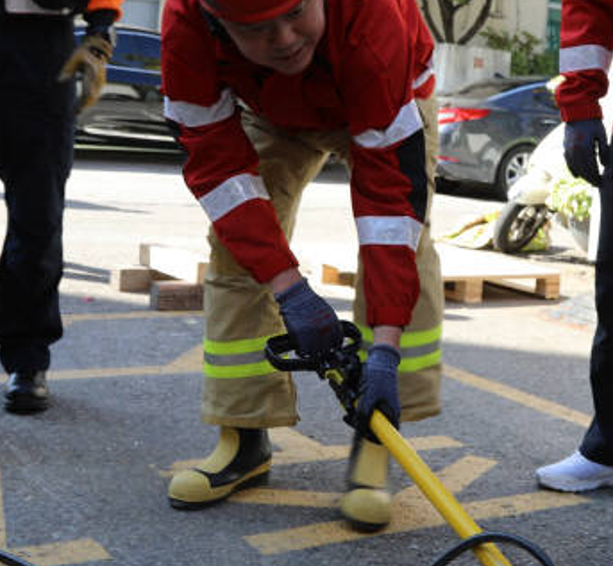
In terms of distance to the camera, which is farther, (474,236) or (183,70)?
(474,236)

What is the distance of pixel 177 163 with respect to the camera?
1554 cm

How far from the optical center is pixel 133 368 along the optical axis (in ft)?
15.8

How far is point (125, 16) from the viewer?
2139 cm

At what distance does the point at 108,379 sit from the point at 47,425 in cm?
64

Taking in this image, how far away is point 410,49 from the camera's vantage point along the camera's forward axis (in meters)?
2.99

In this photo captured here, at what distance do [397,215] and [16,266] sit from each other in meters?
1.61

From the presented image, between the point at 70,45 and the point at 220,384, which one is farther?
the point at 70,45

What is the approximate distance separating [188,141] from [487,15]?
16.8 m

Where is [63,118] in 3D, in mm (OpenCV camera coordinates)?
(-772, -525, 3998)

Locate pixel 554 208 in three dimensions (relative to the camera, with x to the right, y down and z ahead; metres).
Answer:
(1.61, -0.48, 7.91)

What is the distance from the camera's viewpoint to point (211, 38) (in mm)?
2940

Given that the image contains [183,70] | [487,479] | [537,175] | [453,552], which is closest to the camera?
[453,552]

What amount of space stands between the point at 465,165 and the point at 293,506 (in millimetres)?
10186

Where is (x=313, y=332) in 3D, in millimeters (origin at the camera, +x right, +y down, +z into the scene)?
(17, 109, 2734)

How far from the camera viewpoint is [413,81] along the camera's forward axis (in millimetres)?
3173

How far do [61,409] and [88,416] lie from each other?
0.12 metres

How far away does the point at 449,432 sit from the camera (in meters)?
4.25

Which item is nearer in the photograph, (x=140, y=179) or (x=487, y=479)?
(x=487, y=479)

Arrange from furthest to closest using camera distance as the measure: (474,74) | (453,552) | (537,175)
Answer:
(474,74) > (537,175) > (453,552)

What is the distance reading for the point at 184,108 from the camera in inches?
119

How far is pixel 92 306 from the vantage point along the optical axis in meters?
5.98

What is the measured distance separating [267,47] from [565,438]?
85.6 inches
